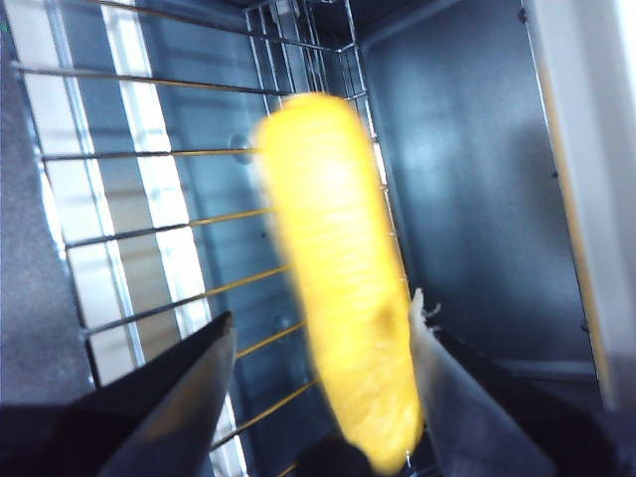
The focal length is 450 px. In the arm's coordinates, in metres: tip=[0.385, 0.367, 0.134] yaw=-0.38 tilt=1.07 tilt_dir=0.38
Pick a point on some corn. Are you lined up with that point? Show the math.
Corn: at (343, 299)
Where the gripper would land if lowered straight down: (124, 333)
Gap right in the picture ≈ 0.020 m
Gap up in the picture ≈ 0.010 m
Picture right, in the arm's axes = (cos(yaw), sin(yaw)) = (cos(-0.38), sin(-0.38)) = (0.929, -0.371)
Picture up, in the arm's axes = (-sin(yaw), cos(yaw)) = (0.371, 0.929)
Move = gap right × picture right + gap up × picture up = 0.020 × (0.929, -0.371) + 0.010 × (0.371, 0.929) = (0.022, 0.002) m
Goal = tip + move = (0.385, 0.367) + (0.022, 0.002) = (0.407, 0.369) m
Distance to move = √(0.022² + 0.002²) = 0.022 m
Lined up (within 0.02 m)? 0.022 ≥ 0.02, so no
